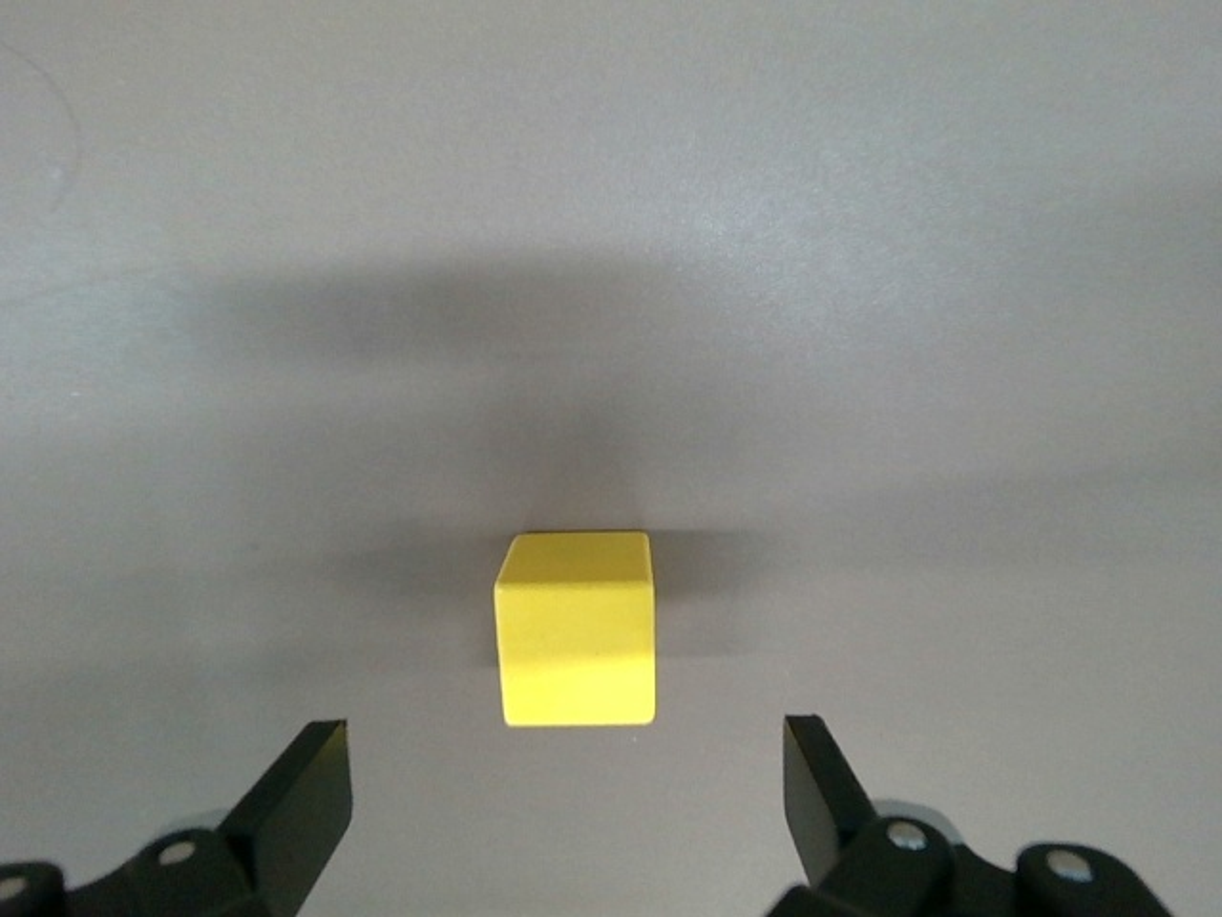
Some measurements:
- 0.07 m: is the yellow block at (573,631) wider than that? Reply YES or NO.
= NO
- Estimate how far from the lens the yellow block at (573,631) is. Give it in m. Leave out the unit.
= 0.229
